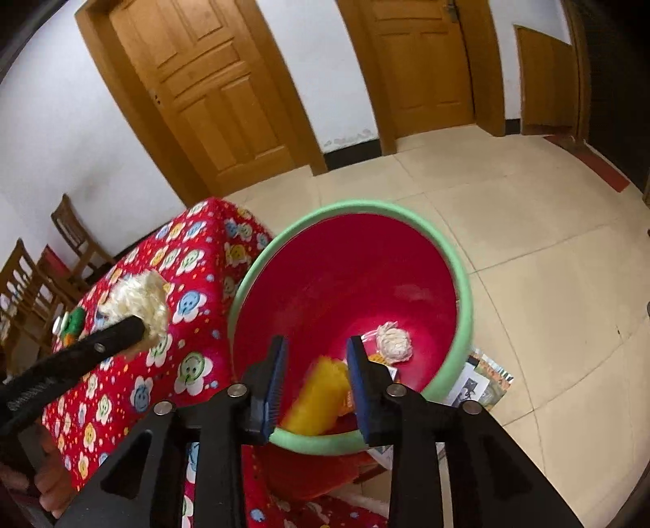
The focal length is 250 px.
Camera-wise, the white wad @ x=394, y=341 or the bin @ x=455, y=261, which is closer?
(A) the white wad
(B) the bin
(B)
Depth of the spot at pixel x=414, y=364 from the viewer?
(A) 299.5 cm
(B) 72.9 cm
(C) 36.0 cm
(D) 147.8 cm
(C)
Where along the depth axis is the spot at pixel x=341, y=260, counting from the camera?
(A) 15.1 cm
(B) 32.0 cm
(B)
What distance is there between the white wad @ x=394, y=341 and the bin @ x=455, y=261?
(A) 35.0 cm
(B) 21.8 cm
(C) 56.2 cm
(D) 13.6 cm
(B)
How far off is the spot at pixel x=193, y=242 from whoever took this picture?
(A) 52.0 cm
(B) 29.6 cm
(B)
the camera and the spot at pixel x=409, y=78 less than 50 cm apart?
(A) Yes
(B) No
(B)
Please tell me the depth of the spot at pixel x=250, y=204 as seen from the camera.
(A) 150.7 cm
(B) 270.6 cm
(A)
